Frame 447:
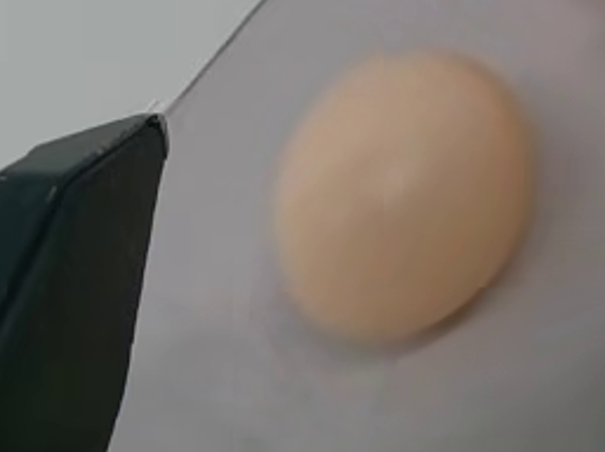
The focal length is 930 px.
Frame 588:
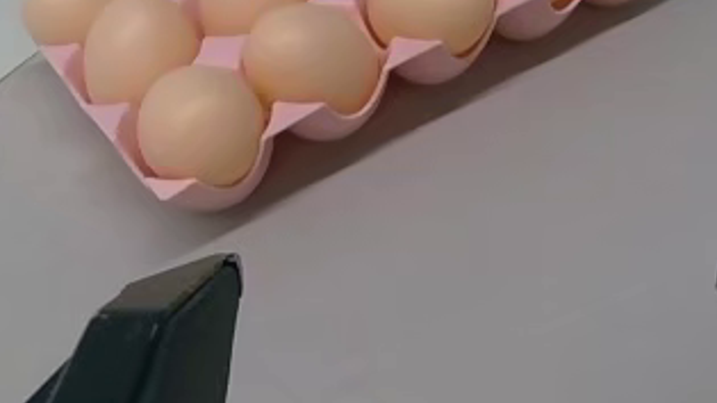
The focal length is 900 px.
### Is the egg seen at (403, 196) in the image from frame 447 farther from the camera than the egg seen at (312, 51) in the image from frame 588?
No.

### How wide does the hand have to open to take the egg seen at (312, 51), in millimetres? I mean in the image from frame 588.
43 millimeters.

